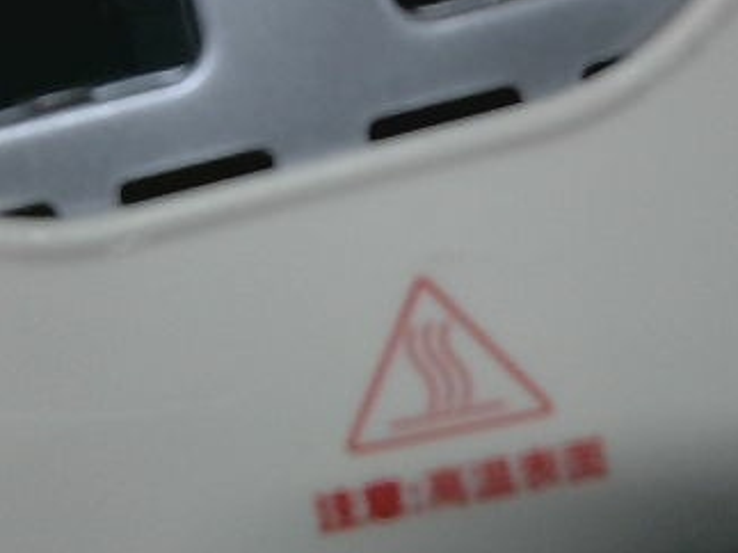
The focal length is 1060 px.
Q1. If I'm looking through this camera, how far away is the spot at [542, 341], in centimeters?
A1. 9.1 cm

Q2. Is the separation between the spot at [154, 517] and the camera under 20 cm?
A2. Yep

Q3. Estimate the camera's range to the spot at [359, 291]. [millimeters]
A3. 90 mm

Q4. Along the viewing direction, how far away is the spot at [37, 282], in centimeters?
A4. 8.9 cm

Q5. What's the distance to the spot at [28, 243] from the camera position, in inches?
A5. 3.5 in

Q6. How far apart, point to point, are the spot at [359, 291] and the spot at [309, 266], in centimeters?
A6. 0.5 cm

